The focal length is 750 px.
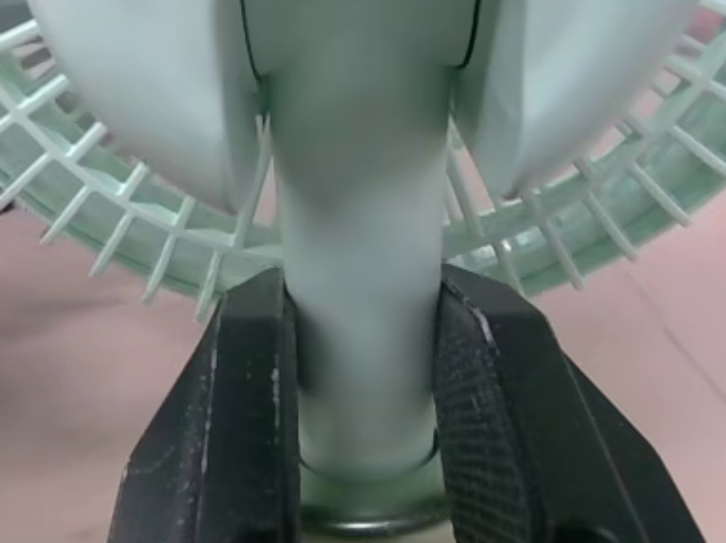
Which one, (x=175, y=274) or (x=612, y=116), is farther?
(x=175, y=274)

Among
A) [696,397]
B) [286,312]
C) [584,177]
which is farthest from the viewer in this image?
[696,397]

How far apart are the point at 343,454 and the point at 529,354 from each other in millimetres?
34

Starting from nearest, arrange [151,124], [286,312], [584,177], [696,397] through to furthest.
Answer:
[151,124], [286,312], [584,177], [696,397]

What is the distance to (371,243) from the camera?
7.7cm

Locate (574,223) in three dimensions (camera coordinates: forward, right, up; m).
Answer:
(0.111, 0.031, 0.007)

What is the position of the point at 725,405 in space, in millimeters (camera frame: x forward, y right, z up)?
(259, 119, -44)

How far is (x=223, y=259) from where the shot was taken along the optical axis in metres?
0.106

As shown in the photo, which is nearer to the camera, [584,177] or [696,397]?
[584,177]

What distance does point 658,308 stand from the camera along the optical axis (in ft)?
0.975

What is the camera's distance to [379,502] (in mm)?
98

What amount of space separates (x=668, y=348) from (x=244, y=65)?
254 millimetres

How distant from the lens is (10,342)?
11.45 inches

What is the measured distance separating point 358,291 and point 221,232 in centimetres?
3.3

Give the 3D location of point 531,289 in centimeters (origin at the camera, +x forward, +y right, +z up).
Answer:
(11.7, 2.5, -0.3)

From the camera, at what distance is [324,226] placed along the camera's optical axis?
0.252 feet

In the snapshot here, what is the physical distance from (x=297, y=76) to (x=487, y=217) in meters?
0.051

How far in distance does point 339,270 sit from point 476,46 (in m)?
0.028

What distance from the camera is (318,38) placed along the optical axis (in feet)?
0.208

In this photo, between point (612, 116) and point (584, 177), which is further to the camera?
point (584, 177)

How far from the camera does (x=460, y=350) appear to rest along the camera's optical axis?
80mm

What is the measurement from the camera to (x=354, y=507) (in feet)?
0.319

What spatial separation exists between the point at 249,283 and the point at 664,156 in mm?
61
